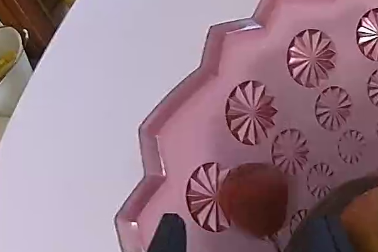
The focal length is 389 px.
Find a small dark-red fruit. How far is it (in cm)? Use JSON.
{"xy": [254, 199], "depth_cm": 17.4}
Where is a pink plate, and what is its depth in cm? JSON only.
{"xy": [184, 92], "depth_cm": 15.8}
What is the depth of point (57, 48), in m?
0.252
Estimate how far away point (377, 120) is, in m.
0.207
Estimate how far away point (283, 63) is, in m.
0.184
